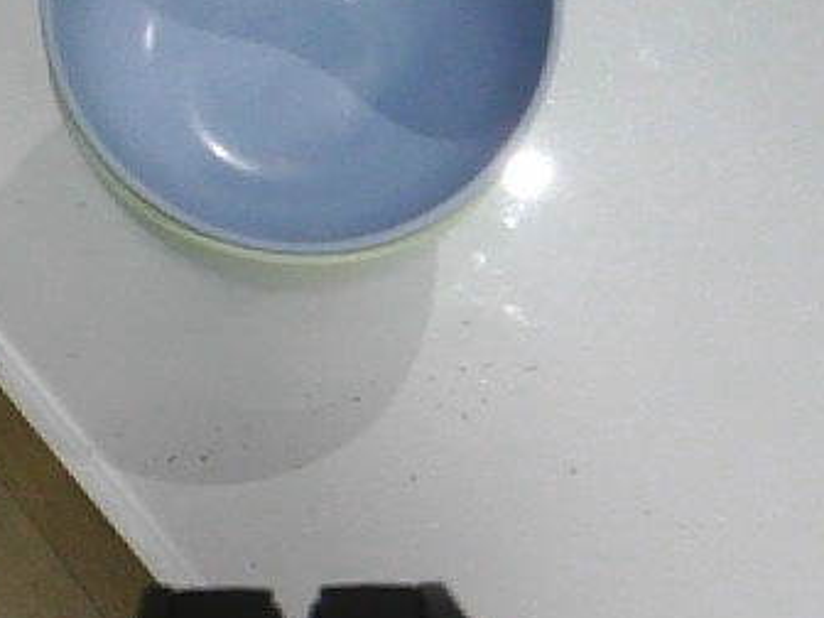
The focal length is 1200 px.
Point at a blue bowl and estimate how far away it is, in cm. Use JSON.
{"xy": [302, 13], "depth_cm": 36.6}
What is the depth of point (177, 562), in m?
0.335
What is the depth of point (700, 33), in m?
0.408
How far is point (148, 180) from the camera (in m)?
0.333
